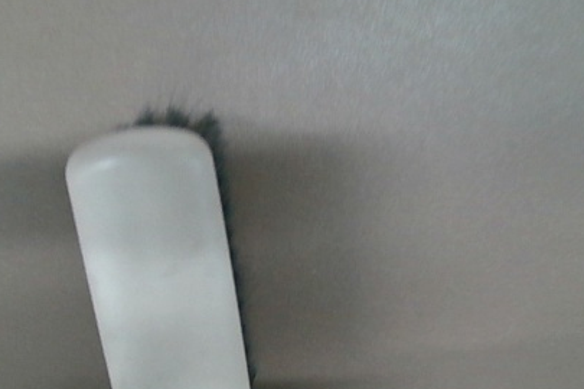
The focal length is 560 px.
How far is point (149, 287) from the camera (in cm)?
15.5
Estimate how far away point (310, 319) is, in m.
0.192
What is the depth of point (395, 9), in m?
0.163
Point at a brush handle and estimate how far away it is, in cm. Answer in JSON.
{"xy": [144, 196], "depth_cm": 14.9}
